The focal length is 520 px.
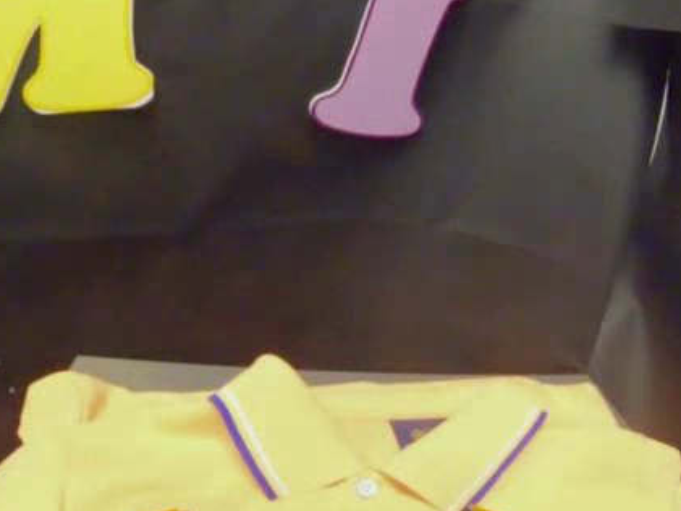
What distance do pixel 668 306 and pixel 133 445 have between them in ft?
1.887

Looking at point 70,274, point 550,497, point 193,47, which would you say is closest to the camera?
point 550,497

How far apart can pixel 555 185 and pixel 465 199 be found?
12.1 centimetres

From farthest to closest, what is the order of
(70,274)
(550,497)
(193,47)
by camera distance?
(70,274), (193,47), (550,497)

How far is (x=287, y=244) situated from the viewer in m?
0.659

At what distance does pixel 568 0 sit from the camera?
0.527 metres

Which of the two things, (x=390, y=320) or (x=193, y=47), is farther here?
(x=390, y=320)

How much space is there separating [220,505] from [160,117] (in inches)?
19.41

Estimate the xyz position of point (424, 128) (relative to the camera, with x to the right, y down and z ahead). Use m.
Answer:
(0.101, -0.178, 0.611)

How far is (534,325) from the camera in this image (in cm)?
68.5

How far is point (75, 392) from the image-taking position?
0.245 meters

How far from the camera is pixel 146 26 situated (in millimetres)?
489

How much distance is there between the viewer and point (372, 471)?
215mm

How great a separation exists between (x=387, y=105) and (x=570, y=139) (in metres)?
0.232

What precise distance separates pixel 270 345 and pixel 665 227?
1.821ft

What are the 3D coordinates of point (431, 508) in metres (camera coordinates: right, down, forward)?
(0.040, 0.123, 0.196)

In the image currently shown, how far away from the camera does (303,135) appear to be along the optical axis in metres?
0.595

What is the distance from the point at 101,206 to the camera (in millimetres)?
584

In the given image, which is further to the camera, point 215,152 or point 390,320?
point 390,320

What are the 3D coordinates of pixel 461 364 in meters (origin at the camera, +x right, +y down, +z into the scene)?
(0.176, 0.178, 0.725)

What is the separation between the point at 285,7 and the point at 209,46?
9.6cm

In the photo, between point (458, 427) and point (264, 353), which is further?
point (264, 353)

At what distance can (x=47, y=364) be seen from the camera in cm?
67.6
